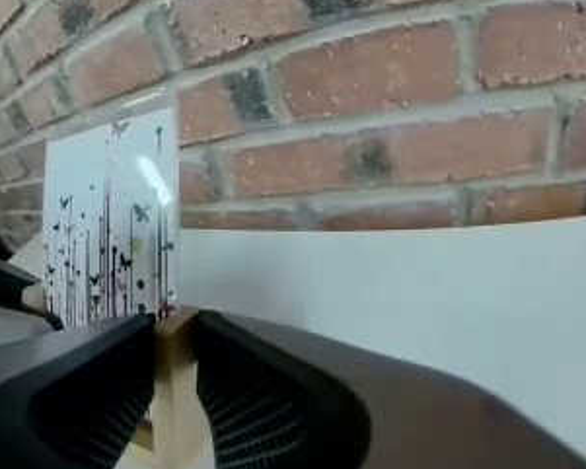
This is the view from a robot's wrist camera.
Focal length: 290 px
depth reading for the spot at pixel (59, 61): 174 millimetres
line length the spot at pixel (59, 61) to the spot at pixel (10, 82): 102 millimetres
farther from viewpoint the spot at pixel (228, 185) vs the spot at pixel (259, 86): the spot at pixel (228, 185)
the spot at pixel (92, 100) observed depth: 201 millimetres
